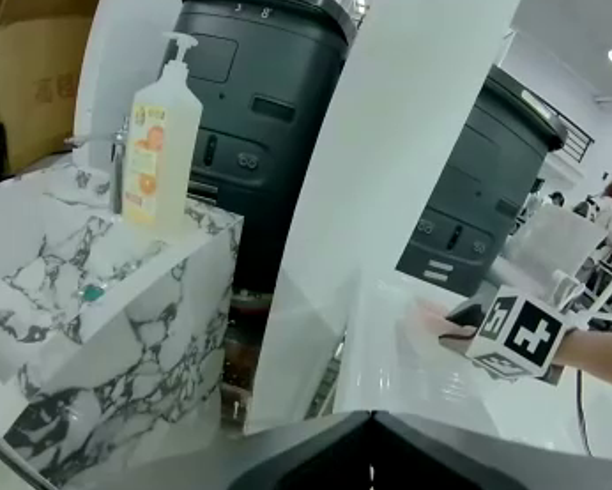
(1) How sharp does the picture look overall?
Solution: Somewhat soft and blurry
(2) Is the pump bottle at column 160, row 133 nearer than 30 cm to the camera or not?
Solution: No
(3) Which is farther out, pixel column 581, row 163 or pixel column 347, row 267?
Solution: pixel column 581, row 163
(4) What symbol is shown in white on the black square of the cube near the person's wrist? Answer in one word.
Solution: Plus
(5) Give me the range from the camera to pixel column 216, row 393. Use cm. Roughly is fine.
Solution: 67
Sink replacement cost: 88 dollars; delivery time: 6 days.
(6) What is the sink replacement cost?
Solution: The sink replacement cost is 88 dollars.
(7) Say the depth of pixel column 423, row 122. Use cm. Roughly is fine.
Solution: 39
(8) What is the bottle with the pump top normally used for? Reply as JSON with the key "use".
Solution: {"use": "dispensing liquid such as soap"}
